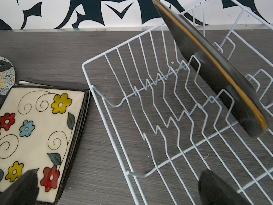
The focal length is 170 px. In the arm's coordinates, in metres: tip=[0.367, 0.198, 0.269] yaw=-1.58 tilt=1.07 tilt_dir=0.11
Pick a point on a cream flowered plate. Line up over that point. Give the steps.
Cream flowered plate: pixel (29, 138)
Going straight down, the gripper lands at: (149, 196)
Error right in the image: about -0.238 m
Error up in the image: about 0.100 m
Image right, in the arm's axes = (cos(yaw), sin(yaw)) = (cos(-1.58), sin(-1.58)) = (-0.009, -1.000)
Image up, in the arm's axes = (-sin(yaw), cos(yaw)) = (1.000, -0.009)
Move = error right * image right + error up * image up = -0.238 * (-0.009, -1.000) + 0.100 * (1.000, -0.009) = (0.102, 0.237) m
Goal = tip + move = (0.367, 0.198) + (0.102, 0.237) = (0.469, 0.435) m
Length of the move = sqrt(0.102^2 + 0.237^2) = 0.258 m
Lined up before the move (within 0.02 m)? 0.258 >= 0.02, so no
